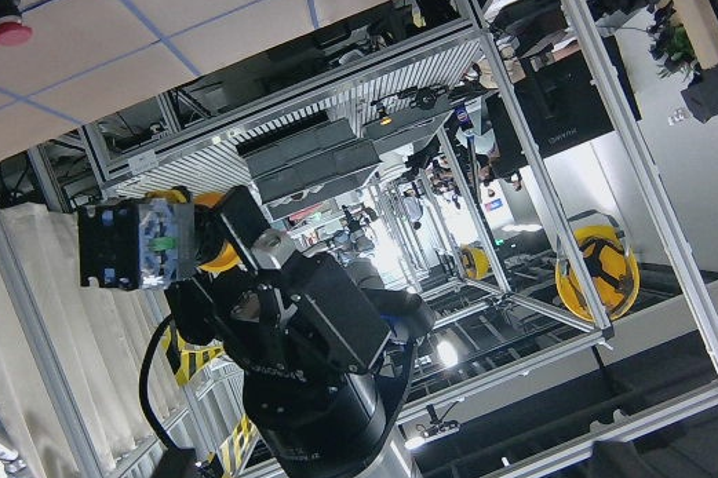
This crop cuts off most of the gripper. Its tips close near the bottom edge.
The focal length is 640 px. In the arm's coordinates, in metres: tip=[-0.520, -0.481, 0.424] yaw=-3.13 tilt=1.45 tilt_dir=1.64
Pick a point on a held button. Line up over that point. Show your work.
Held button: at (150, 248)
Spot straight below the gripper: above the picture
Offset right in the picture ≈ -0.075 m
Offset up in the picture ≈ -0.165 m
Picture right, in the arm's axes = (cos(yaw), sin(yaw)) = (cos(-3.13), sin(-3.13)) = (-1.000, -0.012)
Picture up, in the arm's axes = (-sin(yaw), cos(yaw)) = (0.012, -1.000)
Move = offset right × picture right + offset up × picture up = -0.075 × (-1.000, -0.012) + (-0.165) × (0.012, -1.000) = (0.073, 0.166) m
Goal = tip + move = (-0.520, -0.481) + (0.073, 0.166) = (-0.447, -0.315) m
Distance to move = √(0.073² + 0.166²) = 0.181 m
Already lined up (within 0.02 m)? 0.181 ≥ 0.02, so no
